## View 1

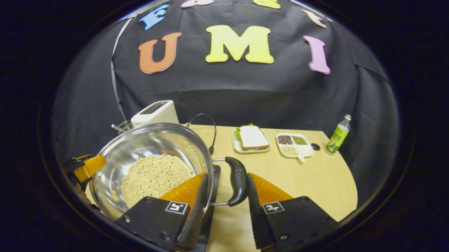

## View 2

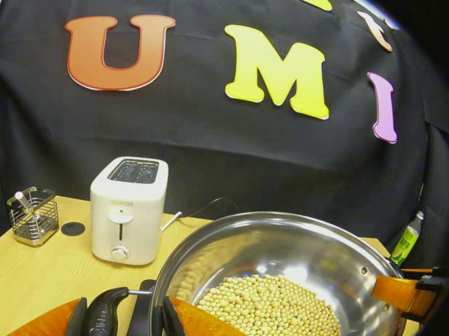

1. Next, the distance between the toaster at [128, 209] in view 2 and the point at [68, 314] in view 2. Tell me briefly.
Best guess: 25.5 cm.
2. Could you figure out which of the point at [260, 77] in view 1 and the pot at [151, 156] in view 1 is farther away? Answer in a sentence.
The more distant is the point at [260, 77] in view 1.
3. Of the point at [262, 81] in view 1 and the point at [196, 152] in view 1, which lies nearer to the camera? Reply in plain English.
The point at [196, 152] in view 1, by the look of it.
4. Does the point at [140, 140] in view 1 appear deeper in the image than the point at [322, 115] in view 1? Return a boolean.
False
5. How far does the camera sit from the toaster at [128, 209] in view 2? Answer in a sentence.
It's about 32.6 cm away.
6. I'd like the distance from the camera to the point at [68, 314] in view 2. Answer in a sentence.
Its depth is about 8.1 cm.
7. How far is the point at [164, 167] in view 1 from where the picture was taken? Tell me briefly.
Estimated at 21.2 cm.
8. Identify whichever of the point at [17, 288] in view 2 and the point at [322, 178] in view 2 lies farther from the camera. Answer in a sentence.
The point at [322, 178] in view 2 is further away.
